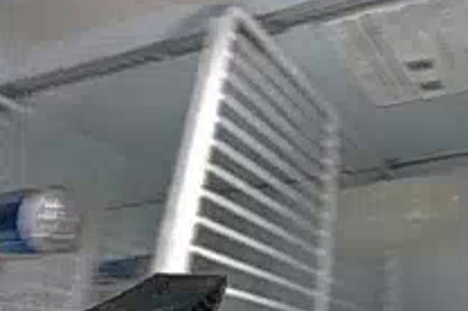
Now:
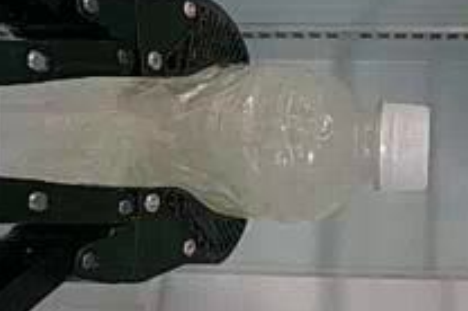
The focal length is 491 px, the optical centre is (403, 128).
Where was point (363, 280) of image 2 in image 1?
out of view
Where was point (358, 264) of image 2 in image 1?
out of view
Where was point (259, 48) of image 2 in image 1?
[430, 167]
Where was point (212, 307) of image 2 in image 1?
out of view
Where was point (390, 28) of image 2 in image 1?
out of view
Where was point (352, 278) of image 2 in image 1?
out of view
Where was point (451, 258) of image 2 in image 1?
out of view
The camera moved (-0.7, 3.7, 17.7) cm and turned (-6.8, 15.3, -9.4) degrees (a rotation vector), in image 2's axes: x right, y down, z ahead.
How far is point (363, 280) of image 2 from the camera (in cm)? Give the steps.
Match in image 1: out of view, so can't triangulate
Estimated depth: about 35.0 cm
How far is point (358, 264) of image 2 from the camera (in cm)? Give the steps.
Match in image 1: out of view, so can't triangulate
Estimated depth: about 36.7 cm
